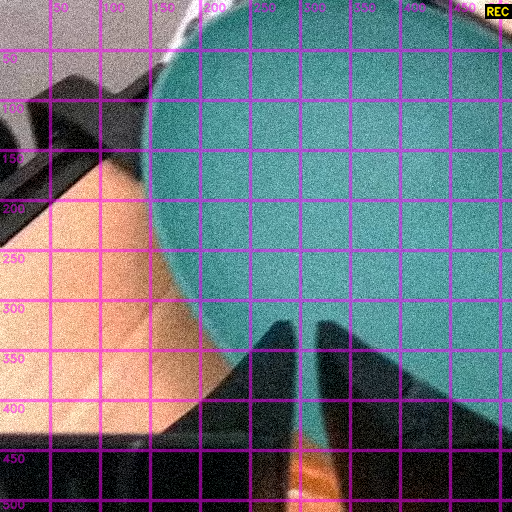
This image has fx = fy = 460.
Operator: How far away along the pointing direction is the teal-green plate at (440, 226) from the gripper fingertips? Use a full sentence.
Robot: Projected onto the approach axis, the distance from the fingertips to the teal-green plate at (440, 226) comes to 11.5 centimeters.
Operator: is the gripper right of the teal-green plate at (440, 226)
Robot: no
